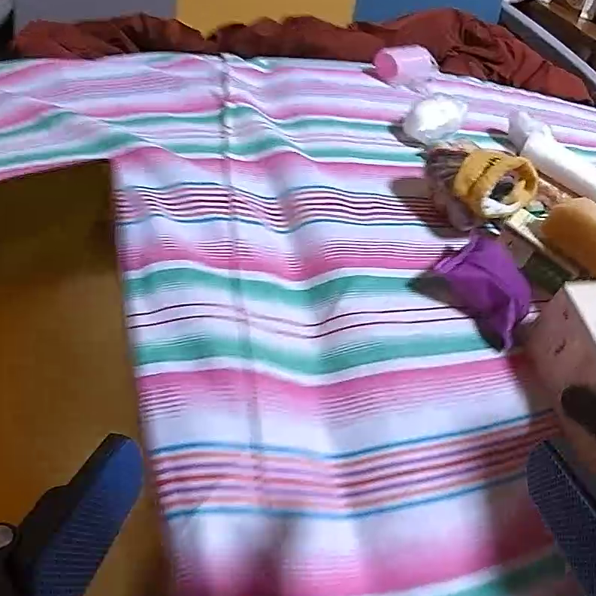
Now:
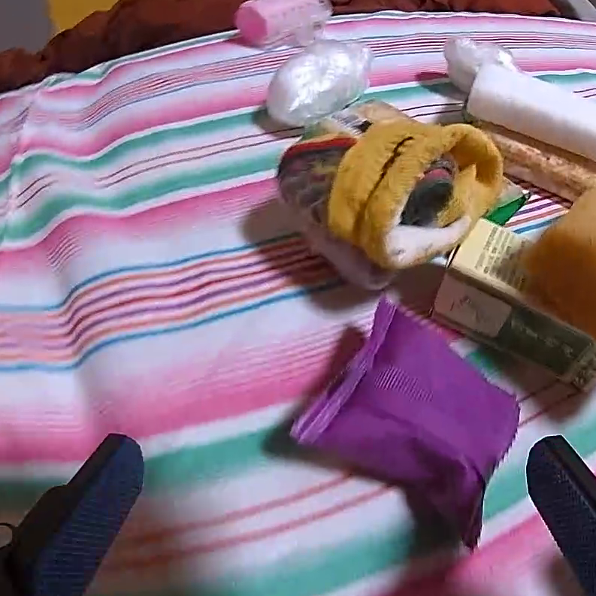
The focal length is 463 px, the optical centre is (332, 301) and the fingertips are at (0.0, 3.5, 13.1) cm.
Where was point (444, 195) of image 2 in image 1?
[509, 189]
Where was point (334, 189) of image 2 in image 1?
[459, 173]
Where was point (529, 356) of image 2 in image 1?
[540, 284]
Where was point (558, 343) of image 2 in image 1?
[554, 274]
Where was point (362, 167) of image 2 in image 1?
[474, 166]
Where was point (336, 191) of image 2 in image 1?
[460, 174]
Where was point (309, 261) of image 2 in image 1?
[432, 211]
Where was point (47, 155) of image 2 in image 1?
[254, 110]
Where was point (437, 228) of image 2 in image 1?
[503, 203]
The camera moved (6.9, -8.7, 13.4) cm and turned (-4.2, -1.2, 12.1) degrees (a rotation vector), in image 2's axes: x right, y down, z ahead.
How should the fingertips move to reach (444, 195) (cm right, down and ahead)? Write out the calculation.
In image 1: (509, 189)
Lens distortion: too large to triangulate
Depth by eye: about 15.0 cm
Right of the camera: about 3.8 cm
Down from the camera: about -3.6 cm
From the fingertips = (right, down, depth) - fingertips = (3.8, -3.6, 15.0) - (0.0, 3.5, 13.1) = (3.8, -7.1, 1.9) cm
Is that point where the fingertips would close? no
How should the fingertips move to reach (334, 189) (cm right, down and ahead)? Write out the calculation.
In image 1: (459, 173)
Lens distortion: too large to triangulate
Depth by eye: about 15.0 cm
Right of the camera = (x - centre x) * depth / focal length = (334 - 332) * 15.0 / 463 = 0.1 cm
Down from the camera = (y - centre y) * depth / focal length = (189 - 301) * 15.0 / 463 = -3.6 cm
From the fingertips = (right, down, depth) - fingertips = (0.1, -3.6, 15.0) - (0.0, 3.5, 13.1) = (0.1, -7.1, 1.9) cm
Is that point where the fingertips would close? no
